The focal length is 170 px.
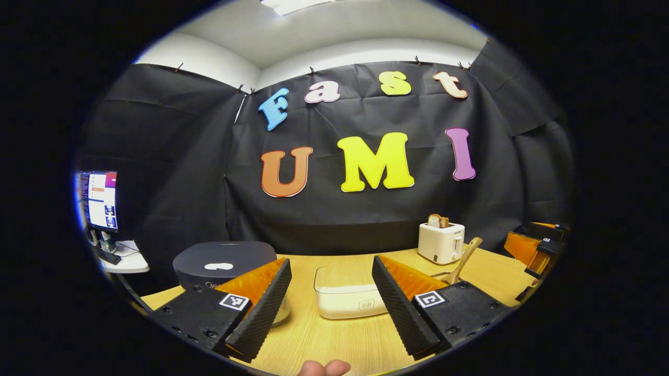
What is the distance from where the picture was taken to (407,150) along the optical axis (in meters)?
0.663

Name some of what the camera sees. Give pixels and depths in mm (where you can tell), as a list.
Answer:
- bench [334,339]
- pale oval button [218,266]: 180 mm

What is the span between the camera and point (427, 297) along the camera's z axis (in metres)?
0.061

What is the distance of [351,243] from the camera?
0.721m

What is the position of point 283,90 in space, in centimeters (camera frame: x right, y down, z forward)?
(-34.0, -76.2, 90.6)

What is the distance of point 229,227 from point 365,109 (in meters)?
1.086

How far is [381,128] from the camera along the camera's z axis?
70.6 cm

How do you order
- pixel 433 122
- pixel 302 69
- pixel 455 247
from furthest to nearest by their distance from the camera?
1. pixel 302 69
2. pixel 433 122
3. pixel 455 247

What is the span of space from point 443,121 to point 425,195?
16.43 inches

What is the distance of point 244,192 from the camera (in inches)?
33.00

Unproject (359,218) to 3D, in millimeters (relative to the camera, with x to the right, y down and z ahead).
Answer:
(117, 146, 709)

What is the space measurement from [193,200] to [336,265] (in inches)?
33.33

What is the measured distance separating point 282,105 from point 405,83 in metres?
0.753

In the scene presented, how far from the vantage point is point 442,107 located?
0.596 meters

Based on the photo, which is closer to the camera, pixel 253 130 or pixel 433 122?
pixel 433 122

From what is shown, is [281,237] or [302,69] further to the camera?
[302,69]

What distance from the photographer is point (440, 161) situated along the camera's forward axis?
2.003 ft

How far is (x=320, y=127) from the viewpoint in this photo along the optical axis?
31.93 inches
